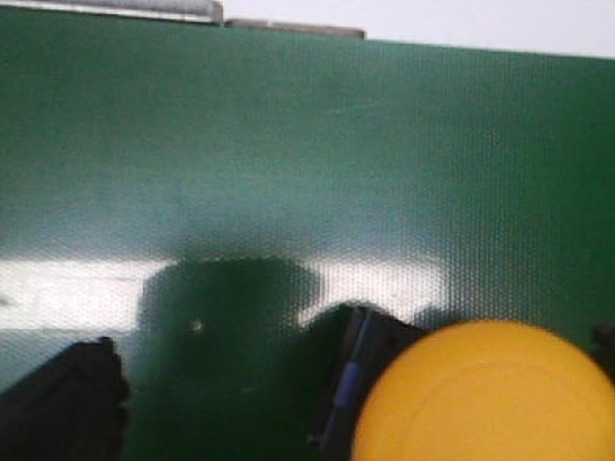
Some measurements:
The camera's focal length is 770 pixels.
Need depth of pixel [477, 438] from the camera. No need to be exact.
Answer:
Roughly 10 centimeters.
Estimate the distance that separates pixel [309, 50] and pixel [168, 359]. No need to be exact.
Answer:
Roughly 8 centimeters.
How long would a straight line from pixel [283, 400] to pixel [543, 226] be? No need to be exact.
Answer:
Roughly 7 centimeters.
Give the depth of pixel [309, 50] relative to the camera. No need to be exact.
Answer:
Roughly 18 centimeters.
Estimate the camera's range to pixel [543, 226]. No need to be exact.
Answer:
Roughly 18 centimeters.
From where this photo was taken, how far away is pixel [83, 166]? No need to be exact.
Answer:
Roughly 17 centimeters.
